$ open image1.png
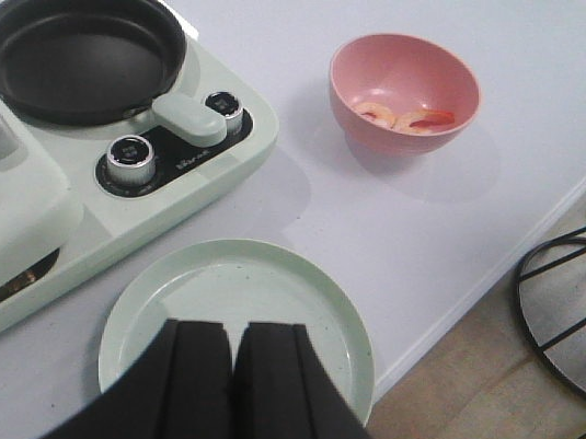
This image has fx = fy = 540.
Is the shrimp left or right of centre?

right

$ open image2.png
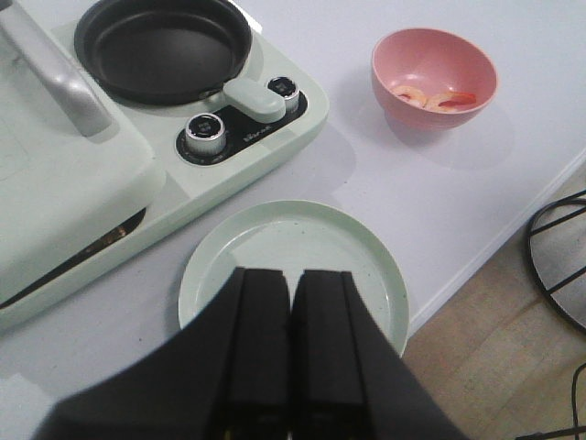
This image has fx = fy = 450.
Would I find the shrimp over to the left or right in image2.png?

right

